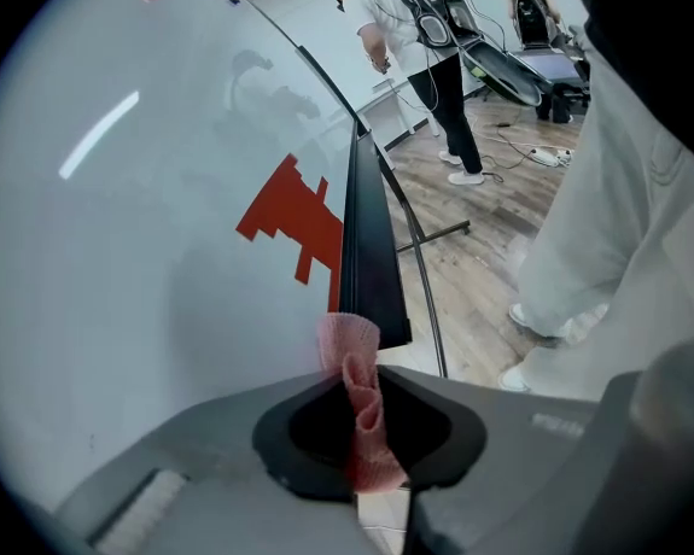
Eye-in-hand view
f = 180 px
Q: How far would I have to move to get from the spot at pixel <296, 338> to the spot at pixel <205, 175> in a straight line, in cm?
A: about 9.9 cm
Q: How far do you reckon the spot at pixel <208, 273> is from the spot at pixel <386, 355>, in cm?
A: about 98.0 cm
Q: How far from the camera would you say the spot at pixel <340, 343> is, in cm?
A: about 10.6 cm
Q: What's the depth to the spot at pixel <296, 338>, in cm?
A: about 9.6 cm
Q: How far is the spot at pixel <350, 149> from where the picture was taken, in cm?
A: about 32.5 cm
